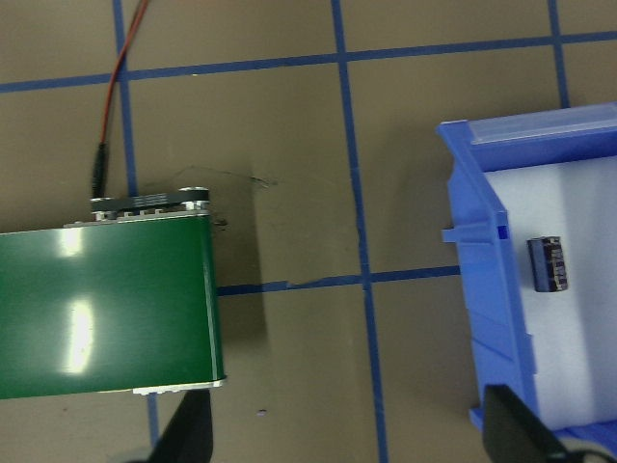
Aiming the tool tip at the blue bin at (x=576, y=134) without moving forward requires 23.7 cm right and 12.5 cm up.
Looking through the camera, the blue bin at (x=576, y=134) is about 41.7 cm away.
